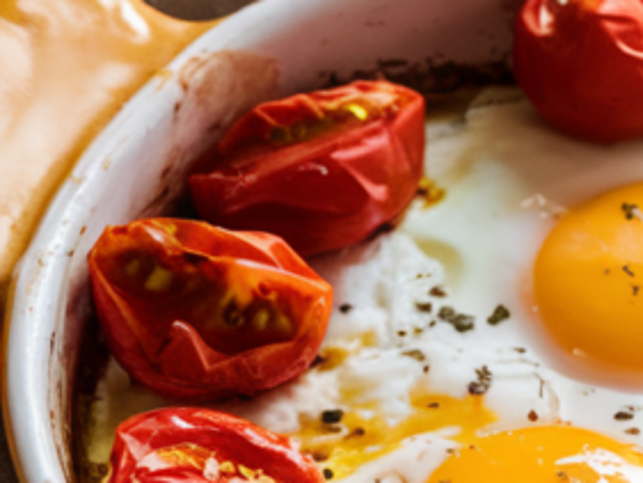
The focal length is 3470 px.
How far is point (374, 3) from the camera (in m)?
0.517
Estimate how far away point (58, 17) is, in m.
0.497
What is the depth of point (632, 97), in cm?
51.7
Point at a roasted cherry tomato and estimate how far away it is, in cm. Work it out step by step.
Location: (207, 305)
Opposite edges: (92, 280), (321, 333)
Apparent size = √((321 - 92)² + (333 - 280)²) = 235 px
True size ≈ 3.3 cm
Distance from the camera = focal length · true size / apparent size = 3470 · 3.3 / 235 = 48.7 cm
